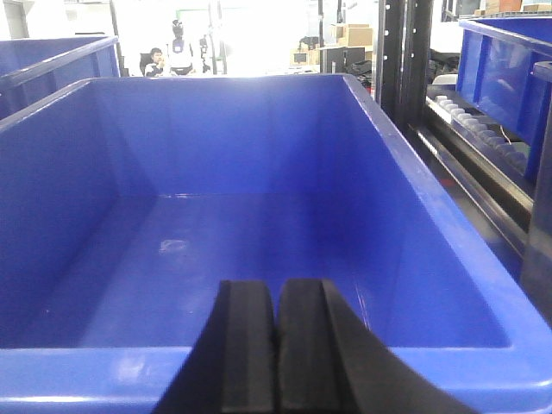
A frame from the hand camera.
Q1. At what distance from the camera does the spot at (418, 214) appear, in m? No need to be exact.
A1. About 0.25 m

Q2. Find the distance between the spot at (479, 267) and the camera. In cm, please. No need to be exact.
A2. About 19 cm

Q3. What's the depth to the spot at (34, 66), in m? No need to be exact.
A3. About 0.65 m

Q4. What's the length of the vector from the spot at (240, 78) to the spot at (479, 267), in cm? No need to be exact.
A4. About 43 cm

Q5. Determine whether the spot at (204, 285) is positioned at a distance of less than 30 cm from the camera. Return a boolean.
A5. False

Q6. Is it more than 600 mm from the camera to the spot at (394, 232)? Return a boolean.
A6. False

